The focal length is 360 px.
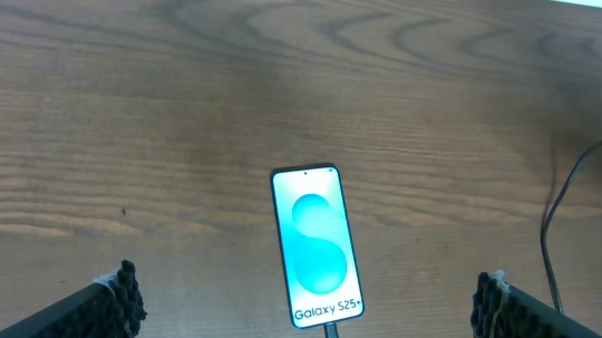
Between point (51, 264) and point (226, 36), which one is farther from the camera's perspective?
point (226, 36)

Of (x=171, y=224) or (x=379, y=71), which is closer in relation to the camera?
(x=171, y=224)

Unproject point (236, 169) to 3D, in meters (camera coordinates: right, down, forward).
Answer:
(-0.067, 0.000, 0.382)

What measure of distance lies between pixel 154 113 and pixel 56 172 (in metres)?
0.106

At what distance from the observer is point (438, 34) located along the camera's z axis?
49.4cm

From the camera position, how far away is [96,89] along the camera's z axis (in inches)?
14.78

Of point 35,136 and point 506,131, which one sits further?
point 506,131

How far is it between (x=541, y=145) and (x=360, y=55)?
27.4cm

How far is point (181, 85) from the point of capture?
1.297 feet

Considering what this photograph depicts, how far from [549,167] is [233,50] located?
0.432m

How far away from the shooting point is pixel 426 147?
0.438m

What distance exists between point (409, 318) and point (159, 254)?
0.853ft

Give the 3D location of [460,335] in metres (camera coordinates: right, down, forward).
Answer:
(0.172, 0.178, 0.382)

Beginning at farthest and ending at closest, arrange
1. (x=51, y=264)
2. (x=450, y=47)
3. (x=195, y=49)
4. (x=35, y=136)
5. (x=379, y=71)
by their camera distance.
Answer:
(x=450, y=47)
(x=379, y=71)
(x=195, y=49)
(x=35, y=136)
(x=51, y=264)

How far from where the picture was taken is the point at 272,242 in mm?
369

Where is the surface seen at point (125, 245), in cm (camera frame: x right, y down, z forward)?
(-16.3, 7.2, 34.0)

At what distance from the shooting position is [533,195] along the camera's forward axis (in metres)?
0.451

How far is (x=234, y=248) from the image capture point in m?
0.360

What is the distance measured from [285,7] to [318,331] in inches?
14.80

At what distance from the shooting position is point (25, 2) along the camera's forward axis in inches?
15.17

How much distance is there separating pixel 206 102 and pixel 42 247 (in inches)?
8.02

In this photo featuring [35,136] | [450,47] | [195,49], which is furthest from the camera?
[450,47]

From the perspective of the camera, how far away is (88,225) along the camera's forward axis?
1.111ft
